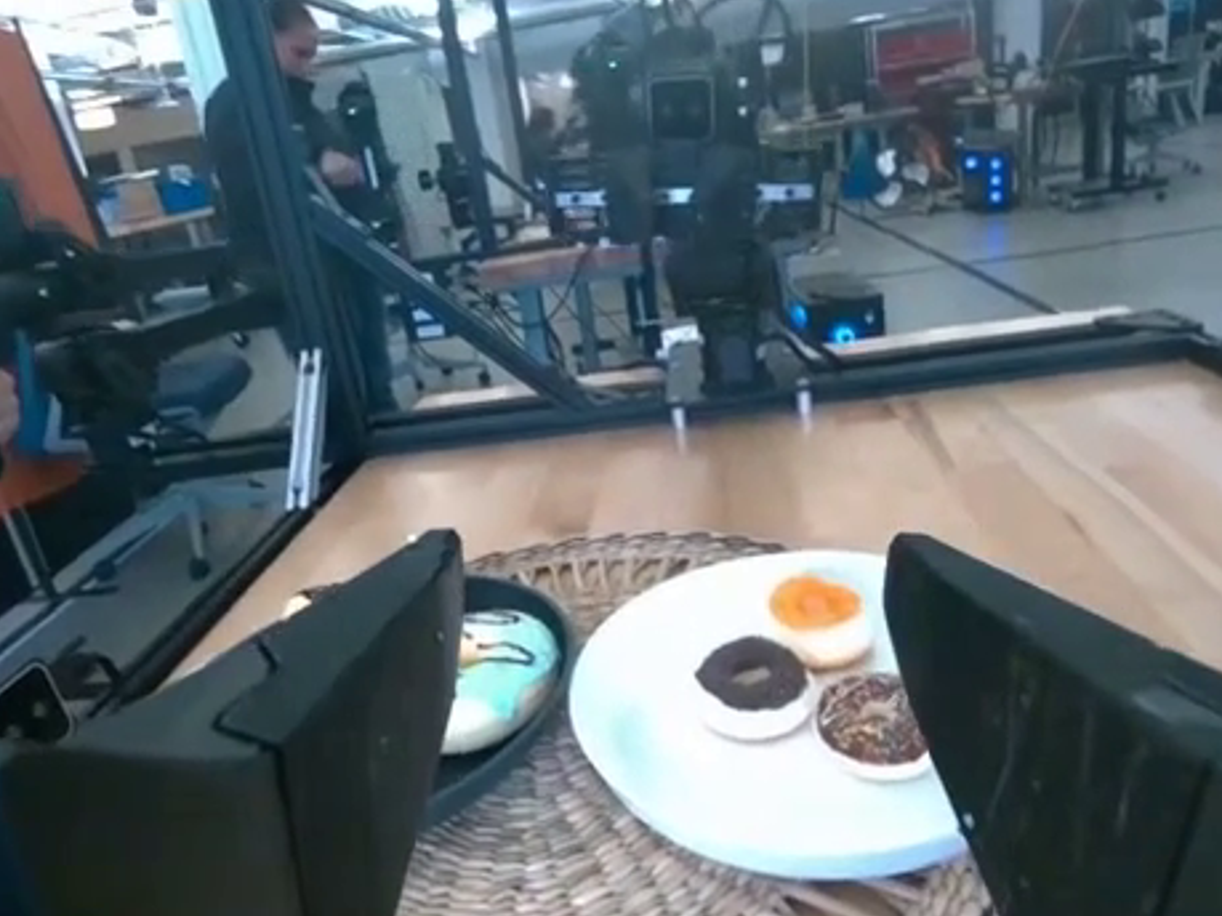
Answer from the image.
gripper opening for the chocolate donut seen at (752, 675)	4.5 centimeters
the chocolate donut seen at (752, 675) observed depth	36.5 centimeters
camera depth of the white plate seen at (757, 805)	31.1 centimeters
